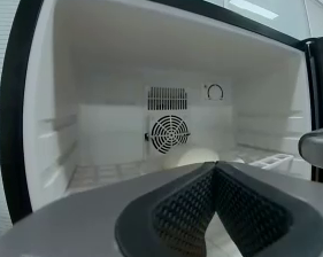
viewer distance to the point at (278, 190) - 2.7 inches
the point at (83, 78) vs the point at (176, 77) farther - The point at (176, 77)
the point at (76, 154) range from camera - 11.5 inches
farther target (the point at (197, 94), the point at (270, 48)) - The point at (197, 94)
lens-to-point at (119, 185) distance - 3.7 inches
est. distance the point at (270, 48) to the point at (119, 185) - 9.9 inches
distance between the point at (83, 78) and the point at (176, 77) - 7.1 inches
